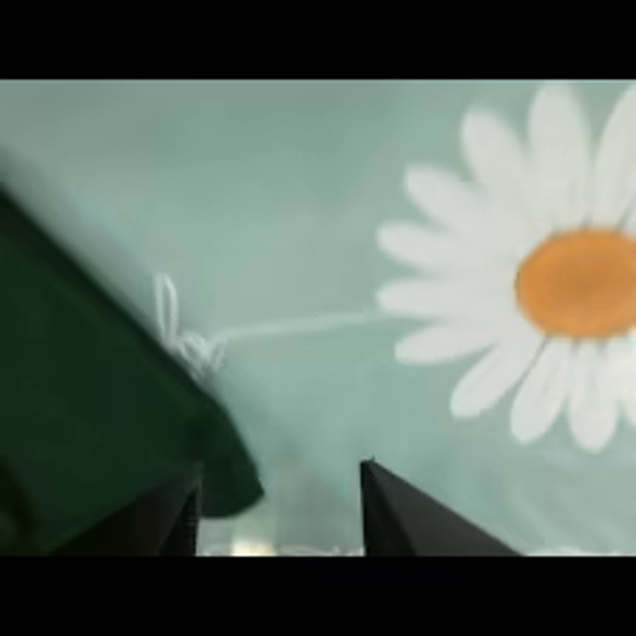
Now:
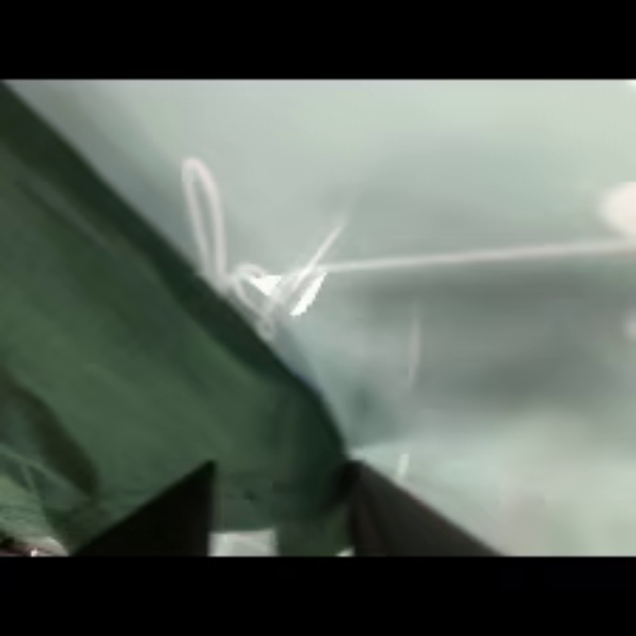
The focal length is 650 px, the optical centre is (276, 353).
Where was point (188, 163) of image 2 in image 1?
[159, 276]
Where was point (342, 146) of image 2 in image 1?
[252, 264]
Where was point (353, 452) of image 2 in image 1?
[257, 462]
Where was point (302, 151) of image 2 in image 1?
[229, 267]
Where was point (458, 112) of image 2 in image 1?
[310, 247]
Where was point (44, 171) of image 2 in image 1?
[60, 282]
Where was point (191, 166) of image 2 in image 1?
[161, 278]
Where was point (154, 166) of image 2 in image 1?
[136, 277]
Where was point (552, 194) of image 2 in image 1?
[357, 285]
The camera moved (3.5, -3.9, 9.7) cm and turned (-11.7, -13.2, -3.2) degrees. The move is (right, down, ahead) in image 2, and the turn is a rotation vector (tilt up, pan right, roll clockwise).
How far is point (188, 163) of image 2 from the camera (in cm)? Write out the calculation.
Same point in image 1: (159, 276)
Lens distortion: small
Corrected for the turn = (159, 276) rotated by (11.7, 13.2, 3.2) degrees = (317, 135)
Parallax in x = 317 - 188 = 129 px
Pixels from centre = 317 - 276 = 41 px
Depth = (focal length * move right - pixels from centre * move ahead) / parallax = (650 * 3.5 - 41 * 9.7) / 129 = (2275 - 397.7) / 129 = 1877.3 / 129 = 14.6 cm
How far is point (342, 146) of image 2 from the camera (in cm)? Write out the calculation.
Same point in image 1: (252, 264)
Lens distortion: small
Corrected for the turn = (252, 264) rotated by (11.7, 13.2, 3.2) degrees = (416, 122)
Parallax in x = 416 - 342 = 74 px
Pixels from centre = 416 - 276 = 140 px
Depth = (focal length * move right - pixels from centre * move ahead) / parallax = (650 * 3.5 - 140 * 9.7) / 74 = (2275 - 1358) / 74 = 917 / 74 = 12.4 cm
